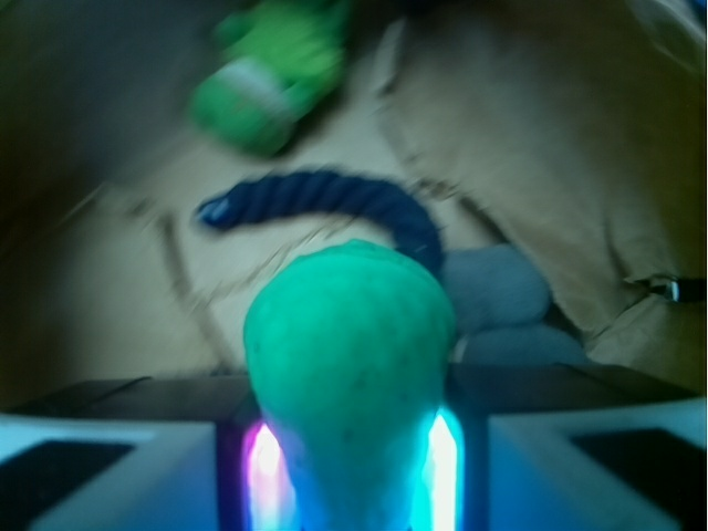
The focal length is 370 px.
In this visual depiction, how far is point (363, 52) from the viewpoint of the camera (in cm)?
15.9

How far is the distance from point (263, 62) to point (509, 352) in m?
0.129

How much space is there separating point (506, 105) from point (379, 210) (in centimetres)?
7.4

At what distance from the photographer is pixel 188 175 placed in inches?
6.07

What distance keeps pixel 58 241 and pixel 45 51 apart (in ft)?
0.245

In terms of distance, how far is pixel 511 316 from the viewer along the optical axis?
11.2 cm

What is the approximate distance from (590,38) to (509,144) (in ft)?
0.154

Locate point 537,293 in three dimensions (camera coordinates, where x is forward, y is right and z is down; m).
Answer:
(0.113, 0.063, 0.007)

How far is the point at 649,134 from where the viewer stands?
4.62 inches

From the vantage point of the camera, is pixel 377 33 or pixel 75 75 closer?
pixel 75 75

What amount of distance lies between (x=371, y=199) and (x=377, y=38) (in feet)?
0.260

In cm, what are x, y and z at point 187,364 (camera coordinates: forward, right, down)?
(14.2, -5.9, 3.7)

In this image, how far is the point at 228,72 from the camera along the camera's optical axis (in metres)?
0.130

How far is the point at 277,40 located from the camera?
132mm

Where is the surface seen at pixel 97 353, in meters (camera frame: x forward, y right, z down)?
(0.144, -0.097, 0.034)

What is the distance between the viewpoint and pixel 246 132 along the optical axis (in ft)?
0.439

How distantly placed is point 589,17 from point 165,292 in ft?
0.616

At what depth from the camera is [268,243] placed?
0.149 metres

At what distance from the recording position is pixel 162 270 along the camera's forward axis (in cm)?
14.7
